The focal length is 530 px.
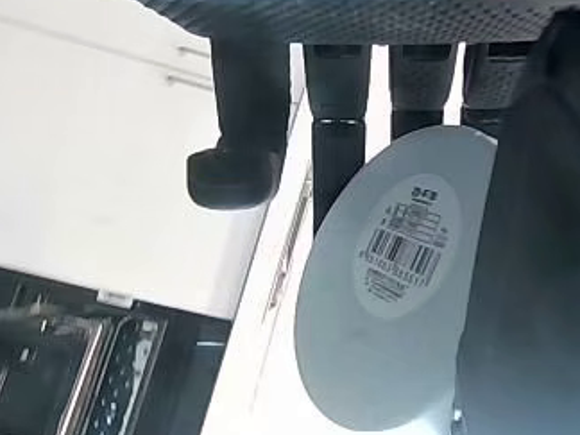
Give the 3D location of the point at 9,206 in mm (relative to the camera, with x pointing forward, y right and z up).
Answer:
(1041, -485, 22)

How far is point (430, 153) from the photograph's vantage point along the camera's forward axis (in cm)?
11.5

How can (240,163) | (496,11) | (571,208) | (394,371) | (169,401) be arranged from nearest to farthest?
(571,208) < (496,11) < (394,371) < (240,163) < (169,401)

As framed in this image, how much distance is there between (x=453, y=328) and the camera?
0.305 ft

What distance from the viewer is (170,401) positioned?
39.18 inches

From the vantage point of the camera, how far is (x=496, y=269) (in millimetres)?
58

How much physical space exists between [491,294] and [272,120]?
0.278 feet

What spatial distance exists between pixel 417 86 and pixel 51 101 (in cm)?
104.2

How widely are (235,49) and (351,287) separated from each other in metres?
0.059

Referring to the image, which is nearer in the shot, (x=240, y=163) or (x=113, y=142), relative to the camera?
(x=240, y=163)

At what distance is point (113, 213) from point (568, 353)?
104.2 centimetres

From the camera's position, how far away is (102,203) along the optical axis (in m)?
1.036

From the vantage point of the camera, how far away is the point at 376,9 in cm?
7.3

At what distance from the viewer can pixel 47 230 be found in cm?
103.6

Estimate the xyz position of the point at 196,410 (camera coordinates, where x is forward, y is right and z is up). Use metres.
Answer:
(0.991, -0.154, -0.332)

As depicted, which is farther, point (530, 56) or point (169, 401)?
point (169, 401)

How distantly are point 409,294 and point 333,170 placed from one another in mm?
55

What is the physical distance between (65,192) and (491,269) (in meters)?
1.067

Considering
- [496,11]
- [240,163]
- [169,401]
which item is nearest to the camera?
[496,11]

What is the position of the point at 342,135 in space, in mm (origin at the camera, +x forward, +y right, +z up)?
(148, 15, 23)

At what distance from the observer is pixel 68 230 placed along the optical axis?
103.5 cm

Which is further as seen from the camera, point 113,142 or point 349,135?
point 113,142

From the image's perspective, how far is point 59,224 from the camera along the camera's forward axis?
1.036m
